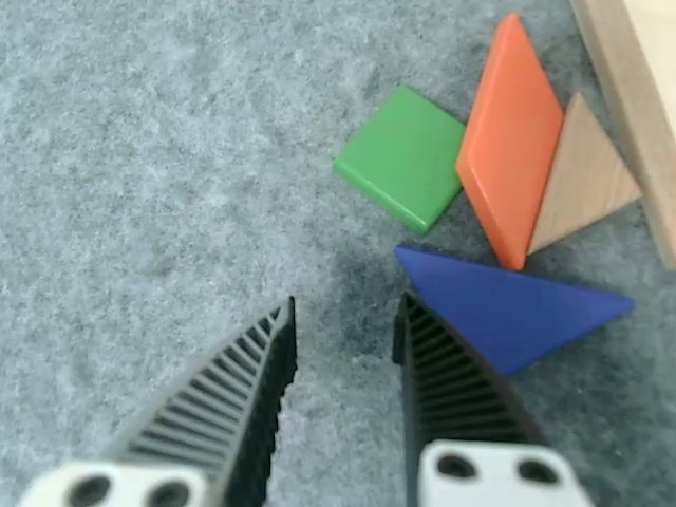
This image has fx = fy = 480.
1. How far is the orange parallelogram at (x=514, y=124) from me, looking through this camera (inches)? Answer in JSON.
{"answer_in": 4.9}
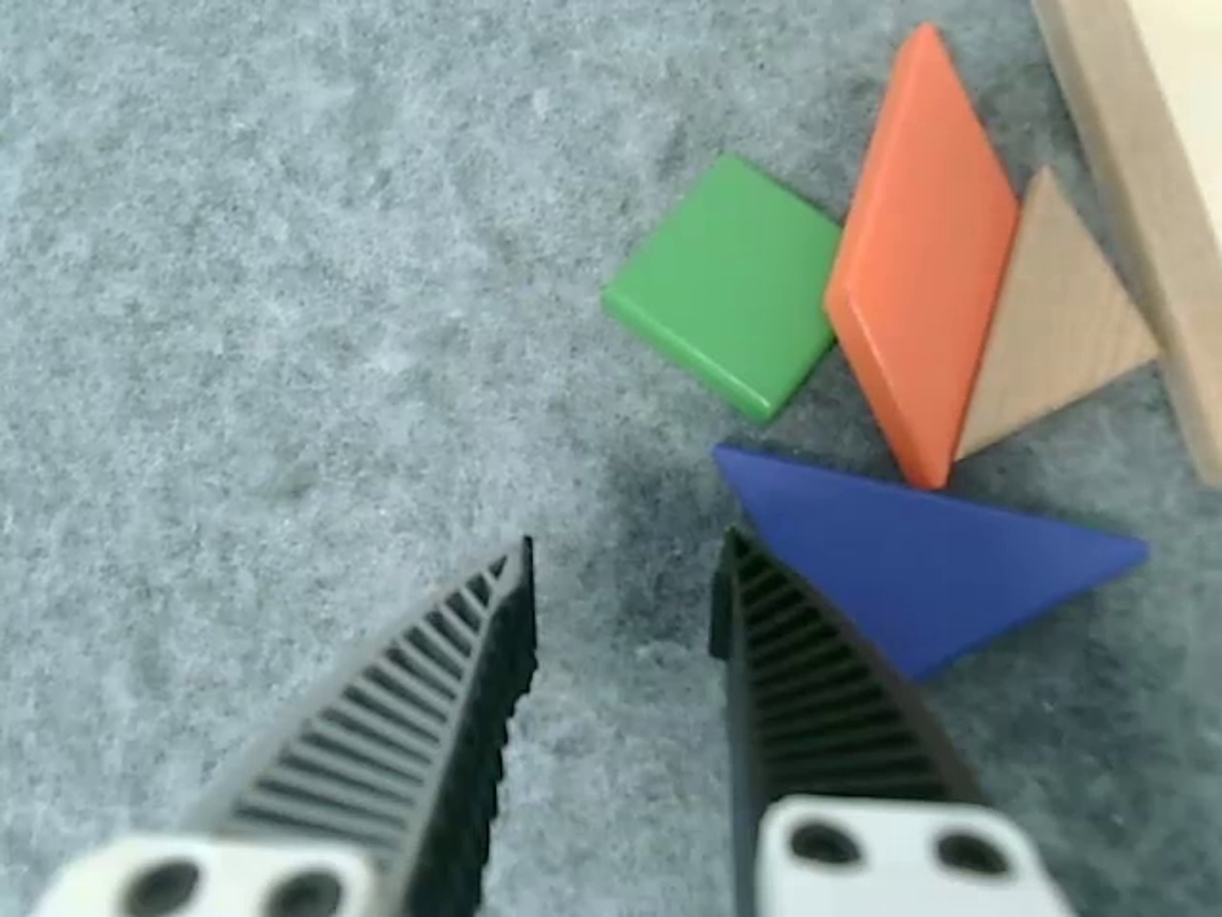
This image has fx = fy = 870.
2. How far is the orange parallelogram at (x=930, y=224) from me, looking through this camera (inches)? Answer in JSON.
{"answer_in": 4.9}
